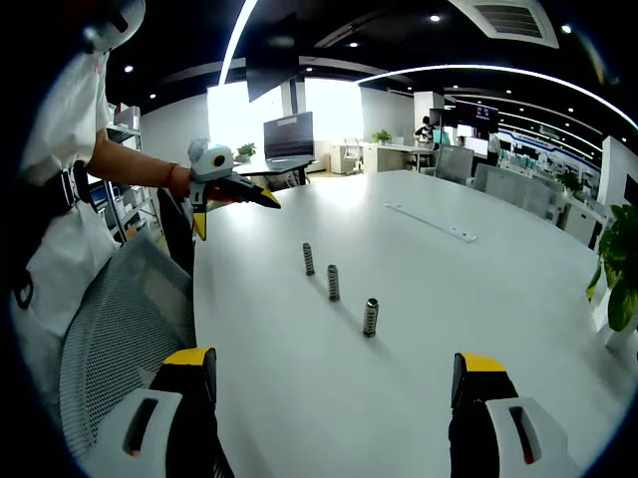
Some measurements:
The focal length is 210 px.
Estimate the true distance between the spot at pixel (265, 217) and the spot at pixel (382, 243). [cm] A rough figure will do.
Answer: About 36 centimetres apart.
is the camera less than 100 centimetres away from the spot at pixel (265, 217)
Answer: Yes
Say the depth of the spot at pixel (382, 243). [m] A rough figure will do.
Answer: 0.44 metres.
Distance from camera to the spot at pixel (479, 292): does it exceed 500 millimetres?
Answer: No
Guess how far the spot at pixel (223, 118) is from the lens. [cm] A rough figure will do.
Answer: Close to 308 centimetres.
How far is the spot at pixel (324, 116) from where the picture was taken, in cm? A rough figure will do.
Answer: Depth: 404 centimetres.
